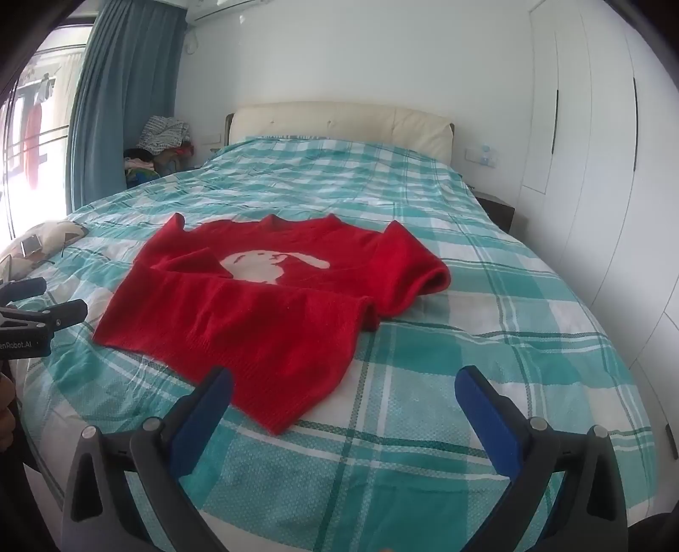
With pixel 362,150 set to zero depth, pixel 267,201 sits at -698mm.
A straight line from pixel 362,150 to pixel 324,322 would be 1465mm long.
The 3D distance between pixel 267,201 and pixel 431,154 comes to 1288mm.
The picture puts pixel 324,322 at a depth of 251mm.
